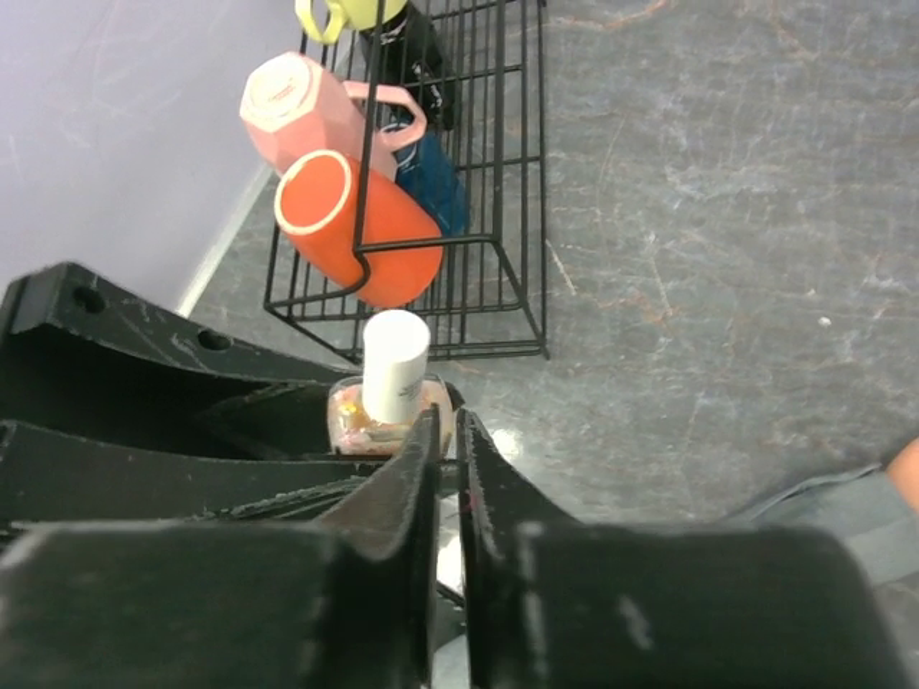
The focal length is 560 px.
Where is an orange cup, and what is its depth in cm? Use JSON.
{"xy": [318, 190], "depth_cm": 34.1}
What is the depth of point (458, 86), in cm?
61.7
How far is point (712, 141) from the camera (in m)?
0.541
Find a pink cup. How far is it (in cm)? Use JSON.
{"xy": [297, 111], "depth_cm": 35.9}
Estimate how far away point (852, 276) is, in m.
0.473
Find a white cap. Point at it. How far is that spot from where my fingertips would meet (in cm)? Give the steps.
Where the fingertips would meet: pixel (449, 424), depth: about 14.9 cm
White cap: pixel (397, 336), depth: about 13.3 cm
Ahead = object depth - fingertip depth = 13.3 - 14.9 = -1.6 cm
Right of the fingertips: about -1.2 cm
Down from the fingertips: about -2.3 cm
Straight-line distance = sqrt(ahead^2 + right^2 + down^2) = sqrt((-1.6)^2 + (-1.2)^2 + (-2.3)^2) = 3.0 cm
